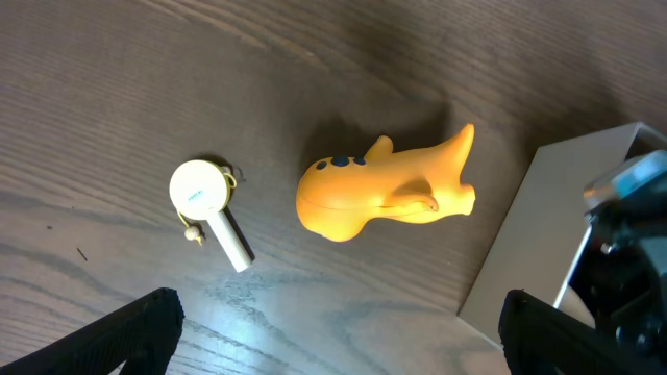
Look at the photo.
If the arm carries something sideways from the yellow toy at pixel <401, 186> to the short handle at pixel <232, 246>, which direction does it move across the picture, right or left? -> Left
If the arm is centered on the short handle at pixel <232, 246> and needs to be centered on the yellow toy at pixel <401, 186>, does it move right or left in the camera view? -> Right
